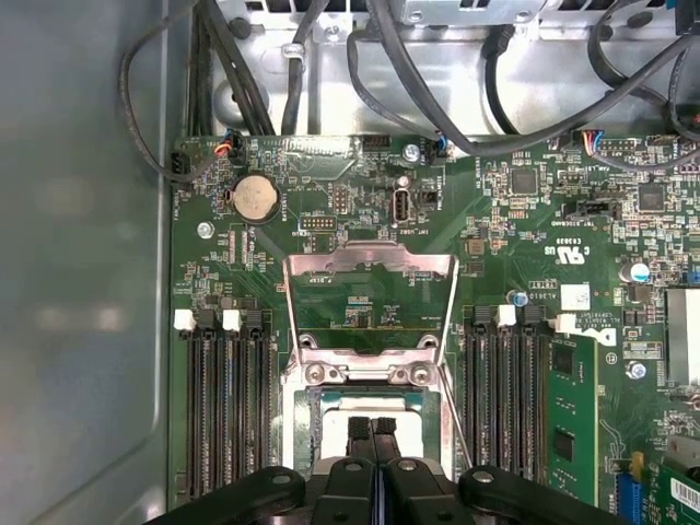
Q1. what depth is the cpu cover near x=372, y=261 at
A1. 19.7 cm

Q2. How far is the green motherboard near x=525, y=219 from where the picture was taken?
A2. 19.7 cm

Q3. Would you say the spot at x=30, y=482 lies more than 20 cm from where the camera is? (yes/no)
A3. No

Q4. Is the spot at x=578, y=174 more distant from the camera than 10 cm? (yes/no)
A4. Yes

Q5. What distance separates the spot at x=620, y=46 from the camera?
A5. 21.4 cm

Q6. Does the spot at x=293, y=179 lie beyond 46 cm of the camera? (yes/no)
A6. No

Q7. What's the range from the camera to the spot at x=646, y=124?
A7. 20.9 cm

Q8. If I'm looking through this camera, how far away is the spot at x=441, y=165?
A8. 19.9 cm

